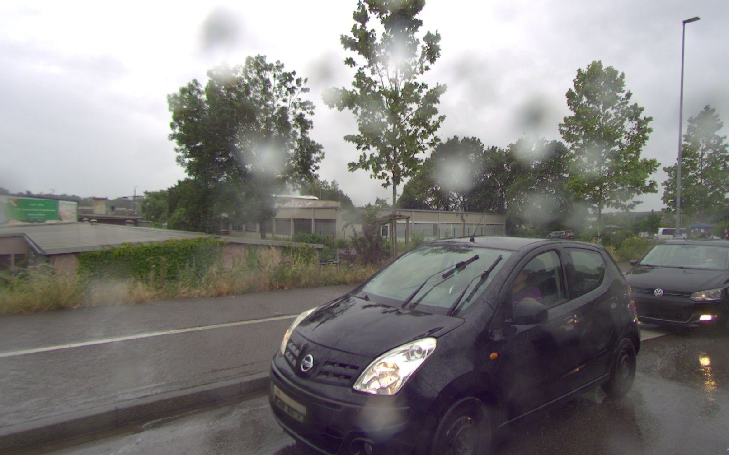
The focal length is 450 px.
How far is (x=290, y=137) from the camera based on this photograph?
40160 millimetres

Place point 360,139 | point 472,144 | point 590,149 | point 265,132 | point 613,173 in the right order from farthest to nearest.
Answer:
point 472,144
point 265,132
point 590,149
point 613,173
point 360,139

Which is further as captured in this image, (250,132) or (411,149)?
(250,132)

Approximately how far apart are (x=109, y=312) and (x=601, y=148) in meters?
20.6

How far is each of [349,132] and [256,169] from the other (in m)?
25.2

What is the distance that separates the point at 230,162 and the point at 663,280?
31.4 meters

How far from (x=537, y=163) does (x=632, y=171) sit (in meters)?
53.2

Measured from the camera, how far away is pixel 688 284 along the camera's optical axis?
6515mm

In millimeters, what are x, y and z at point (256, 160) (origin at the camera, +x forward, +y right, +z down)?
(34787, -8232, -4909)

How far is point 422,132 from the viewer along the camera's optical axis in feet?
40.6

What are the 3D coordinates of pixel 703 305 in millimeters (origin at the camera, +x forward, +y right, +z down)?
(6471, 5039, 1125)

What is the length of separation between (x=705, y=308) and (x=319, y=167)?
3416cm

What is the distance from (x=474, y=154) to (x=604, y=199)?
5486 centimetres

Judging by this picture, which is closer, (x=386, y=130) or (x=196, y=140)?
(x=386, y=130)

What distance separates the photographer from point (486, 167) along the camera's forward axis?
69.8 meters

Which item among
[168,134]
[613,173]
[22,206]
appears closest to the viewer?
[613,173]

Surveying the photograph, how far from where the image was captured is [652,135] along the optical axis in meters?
18.8

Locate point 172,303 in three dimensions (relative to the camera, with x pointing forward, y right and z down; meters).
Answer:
(7.35, -3.07, 1.17)

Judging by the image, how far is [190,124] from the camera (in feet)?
99.3

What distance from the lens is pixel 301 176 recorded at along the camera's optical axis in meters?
42.0

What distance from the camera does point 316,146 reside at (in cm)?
3718

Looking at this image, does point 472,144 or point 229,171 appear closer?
point 229,171

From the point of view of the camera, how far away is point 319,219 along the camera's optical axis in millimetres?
50142
